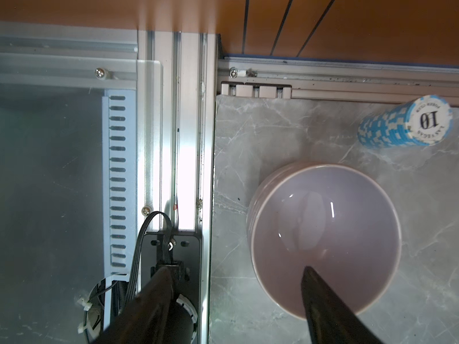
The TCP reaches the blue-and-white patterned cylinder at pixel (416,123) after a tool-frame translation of fifteen centimetres right, five centimetres up and ten centimetres forward.
